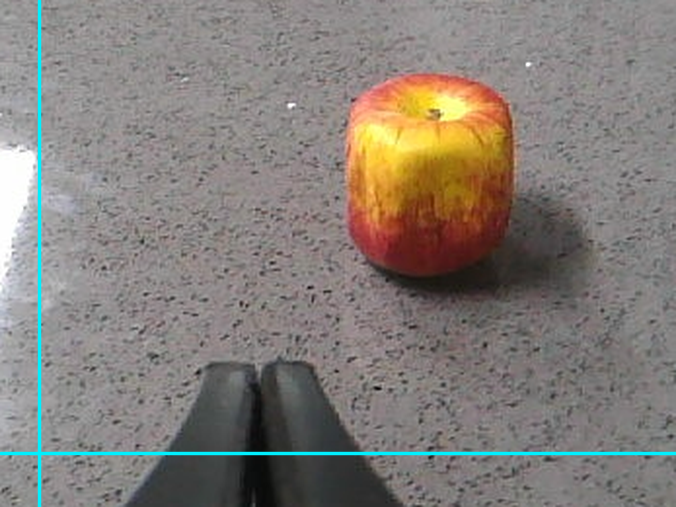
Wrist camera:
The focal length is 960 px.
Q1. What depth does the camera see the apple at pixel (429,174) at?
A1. 34.3 centimetres.

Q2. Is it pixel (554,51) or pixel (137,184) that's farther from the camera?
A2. Pixel (554,51).

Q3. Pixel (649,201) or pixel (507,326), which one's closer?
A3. Pixel (507,326).

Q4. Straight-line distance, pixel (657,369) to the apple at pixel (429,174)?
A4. 10.4 centimetres.

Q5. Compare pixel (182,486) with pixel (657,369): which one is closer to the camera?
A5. Pixel (182,486).

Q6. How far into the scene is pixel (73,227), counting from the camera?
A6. 40.6 centimetres.

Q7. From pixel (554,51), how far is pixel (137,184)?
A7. 23.6 centimetres.

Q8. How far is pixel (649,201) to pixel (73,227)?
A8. 24.6 centimetres.

